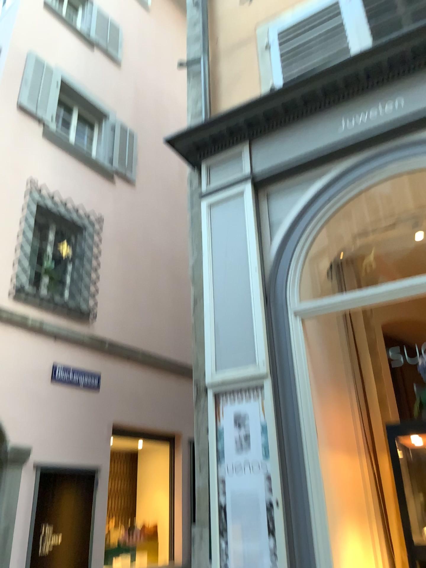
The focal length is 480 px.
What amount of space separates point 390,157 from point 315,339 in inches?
58.1

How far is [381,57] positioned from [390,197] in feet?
3.60

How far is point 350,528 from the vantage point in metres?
3.47

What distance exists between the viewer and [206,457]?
3.39 m

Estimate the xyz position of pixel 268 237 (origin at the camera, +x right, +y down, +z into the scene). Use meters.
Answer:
(0.45, -0.33, 3.84)

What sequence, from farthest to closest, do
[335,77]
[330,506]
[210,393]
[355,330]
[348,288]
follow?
[348,288], [355,330], [335,77], [210,393], [330,506]

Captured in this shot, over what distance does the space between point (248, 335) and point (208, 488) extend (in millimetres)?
1095

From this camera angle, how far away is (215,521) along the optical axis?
10.4 feet

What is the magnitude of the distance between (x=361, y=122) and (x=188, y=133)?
155 centimetres

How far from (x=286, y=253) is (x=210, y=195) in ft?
3.17

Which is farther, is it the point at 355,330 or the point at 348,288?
the point at 348,288

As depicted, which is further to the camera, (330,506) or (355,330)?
(355,330)

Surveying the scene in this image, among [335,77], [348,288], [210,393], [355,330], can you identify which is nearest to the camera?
[210,393]

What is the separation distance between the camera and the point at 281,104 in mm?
4031

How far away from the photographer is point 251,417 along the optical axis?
3311 mm

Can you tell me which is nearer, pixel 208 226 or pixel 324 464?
pixel 324 464

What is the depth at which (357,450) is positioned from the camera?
376cm

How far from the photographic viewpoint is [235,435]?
333cm

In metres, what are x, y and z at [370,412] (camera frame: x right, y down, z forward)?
(1.32, 1.12, 3.96)

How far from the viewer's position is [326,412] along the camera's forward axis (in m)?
3.43

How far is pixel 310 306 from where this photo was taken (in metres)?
3.46

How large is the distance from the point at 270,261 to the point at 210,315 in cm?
63

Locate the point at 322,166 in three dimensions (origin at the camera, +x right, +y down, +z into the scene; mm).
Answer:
(889, -905, 3865)
